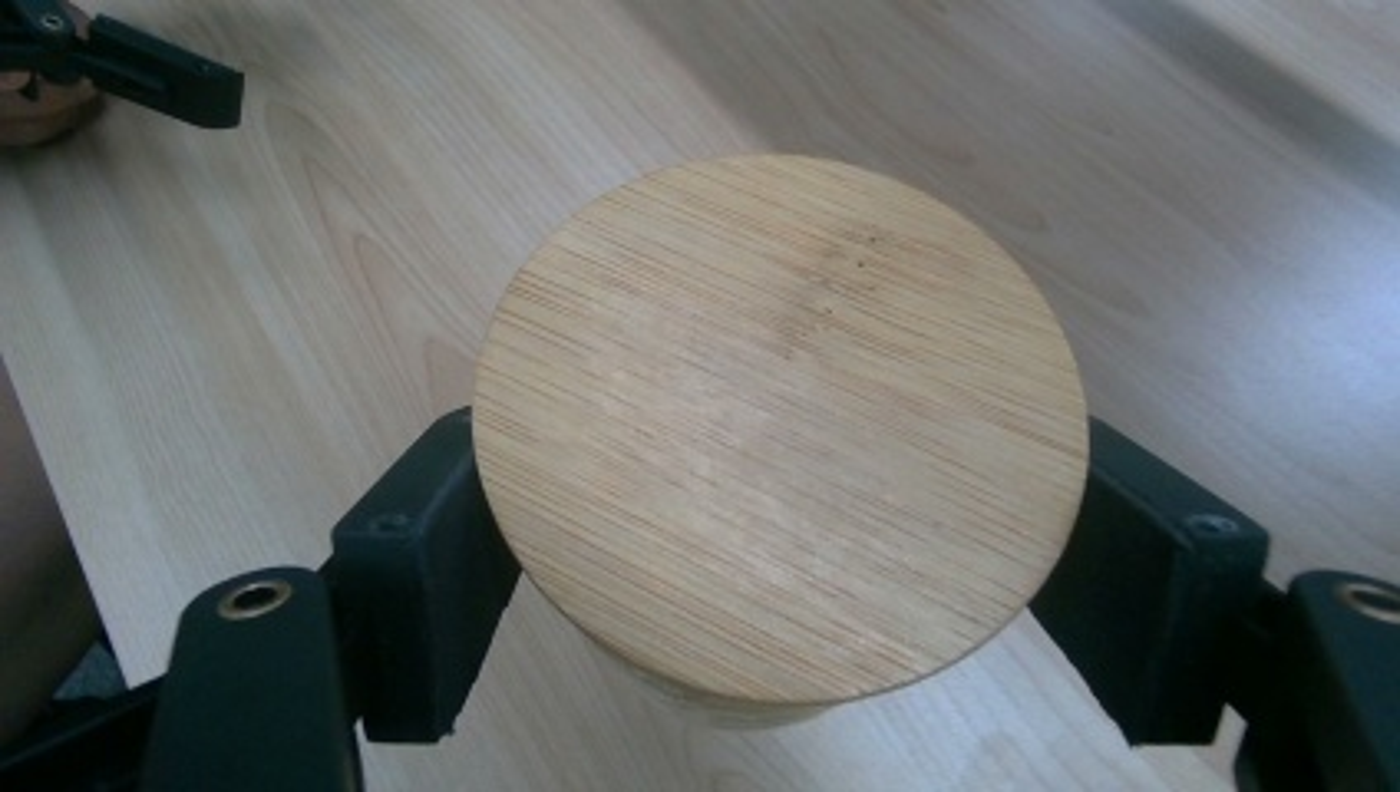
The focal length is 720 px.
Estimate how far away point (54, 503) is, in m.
0.306
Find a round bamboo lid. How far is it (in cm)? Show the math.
Location: (784, 437)
Edge pixels: (477, 430), (1084, 430)
Size in pixels = 1084 − 477 = 607 px
True size ≈ 6.5 cm
Depth = focal length × true size / size in pixels = 720 × 6.5 / 607 = 7.7 cm
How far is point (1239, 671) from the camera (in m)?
0.070
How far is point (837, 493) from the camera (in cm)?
7.3
